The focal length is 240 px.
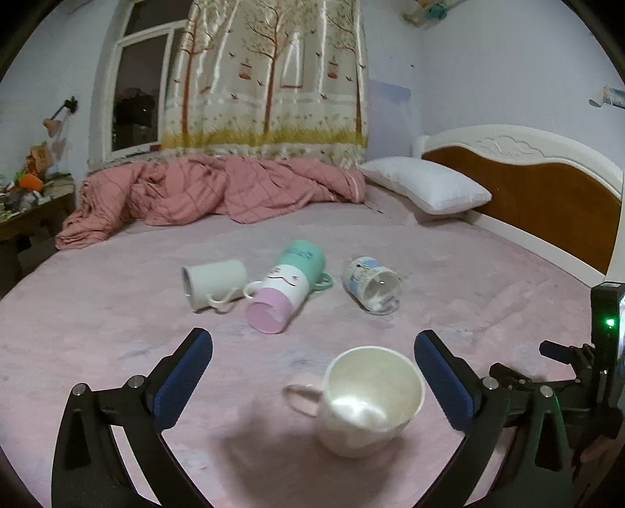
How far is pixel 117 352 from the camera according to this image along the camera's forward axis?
263 mm

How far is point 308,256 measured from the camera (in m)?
0.457

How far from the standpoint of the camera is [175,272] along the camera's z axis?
52.4cm

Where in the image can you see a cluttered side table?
[27, 203]

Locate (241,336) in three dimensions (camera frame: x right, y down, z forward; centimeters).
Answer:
(-10.6, 11.5, 34.5)

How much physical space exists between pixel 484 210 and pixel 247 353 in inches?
47.33

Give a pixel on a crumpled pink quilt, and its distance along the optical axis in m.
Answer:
[211, 192], 0.955 m

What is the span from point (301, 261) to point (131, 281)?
0.422 metres

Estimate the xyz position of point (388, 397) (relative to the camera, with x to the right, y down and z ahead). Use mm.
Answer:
(78, 137, 204)

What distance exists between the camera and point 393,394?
19.9 cm

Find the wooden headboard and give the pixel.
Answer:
[547, 195]

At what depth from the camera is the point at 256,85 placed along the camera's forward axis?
1079mm

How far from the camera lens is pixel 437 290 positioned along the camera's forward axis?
47.1 cm

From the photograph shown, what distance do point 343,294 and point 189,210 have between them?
75.2 centimetres

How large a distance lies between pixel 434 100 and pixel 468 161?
58.3cm

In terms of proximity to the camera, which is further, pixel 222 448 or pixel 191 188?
pixel 191 188

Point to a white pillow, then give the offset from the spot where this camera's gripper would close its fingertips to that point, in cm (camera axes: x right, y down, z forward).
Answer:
(426,190), offset (46.0, -31.7, 72.0)

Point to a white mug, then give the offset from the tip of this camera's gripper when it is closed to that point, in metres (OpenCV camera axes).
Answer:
(215, 283), offset (-0.164, 0.005, 0.260)

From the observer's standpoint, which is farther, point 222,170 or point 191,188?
point 222,170

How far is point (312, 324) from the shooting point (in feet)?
1.252

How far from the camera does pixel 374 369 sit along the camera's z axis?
205 millimetres

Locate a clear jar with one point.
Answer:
(371, 283)
